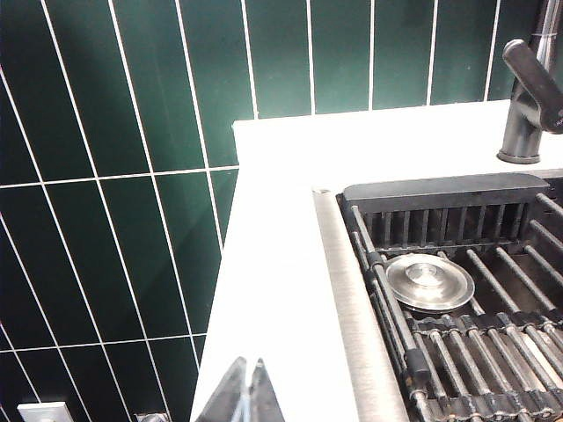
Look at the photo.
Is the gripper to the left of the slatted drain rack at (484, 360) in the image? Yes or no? Yes.
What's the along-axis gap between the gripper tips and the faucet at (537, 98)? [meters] Roughly 0.34 m ahead of the tips.
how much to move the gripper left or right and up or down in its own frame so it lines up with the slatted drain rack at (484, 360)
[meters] Shift 0.16 m to the right and 0.17 m down.
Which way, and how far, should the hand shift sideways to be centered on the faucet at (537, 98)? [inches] My estimate is 10 in to the right.
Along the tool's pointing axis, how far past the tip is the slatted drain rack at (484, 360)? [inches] Roughly 6 in.
